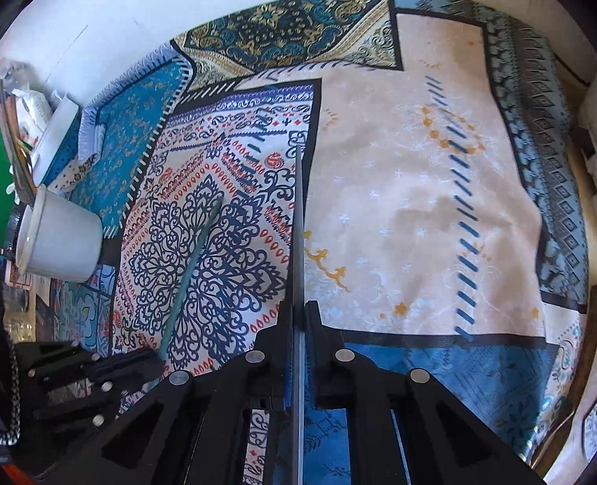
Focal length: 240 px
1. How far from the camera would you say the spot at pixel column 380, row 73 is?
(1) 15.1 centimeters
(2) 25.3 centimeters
1
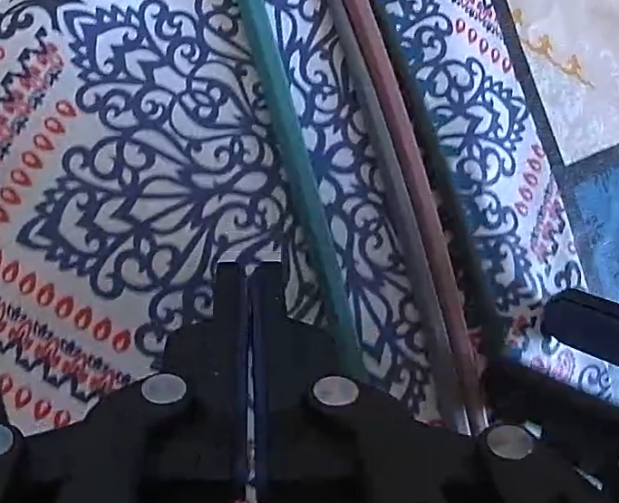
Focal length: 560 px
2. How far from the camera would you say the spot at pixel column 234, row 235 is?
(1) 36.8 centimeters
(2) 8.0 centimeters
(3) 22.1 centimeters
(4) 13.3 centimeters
4
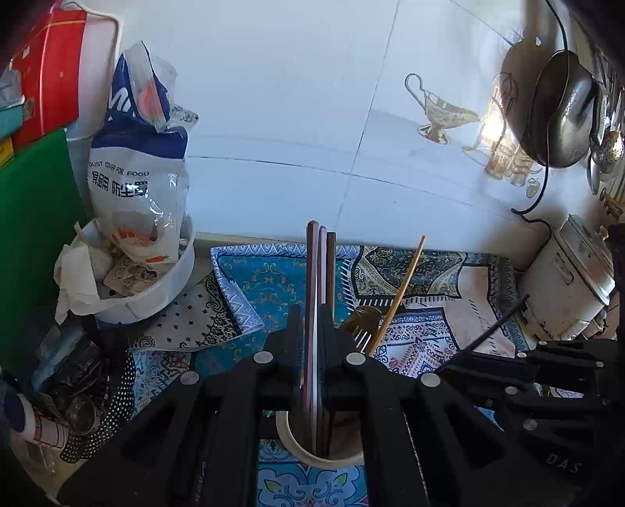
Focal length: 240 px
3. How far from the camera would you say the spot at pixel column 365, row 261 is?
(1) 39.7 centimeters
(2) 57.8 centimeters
1
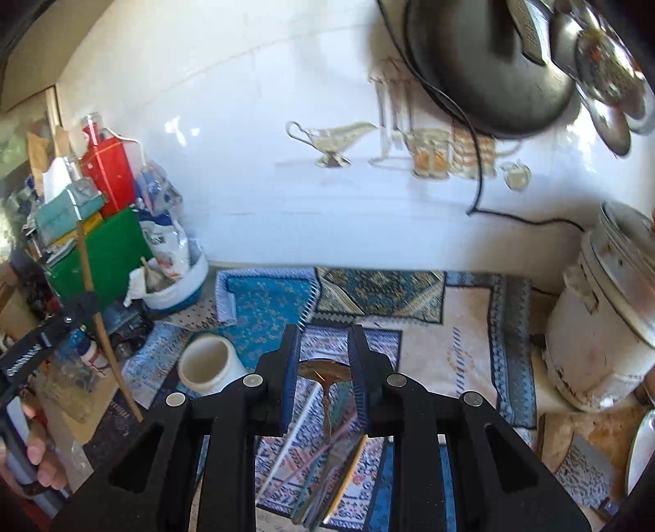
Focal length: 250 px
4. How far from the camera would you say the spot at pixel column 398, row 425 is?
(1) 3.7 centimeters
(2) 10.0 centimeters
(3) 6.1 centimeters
3
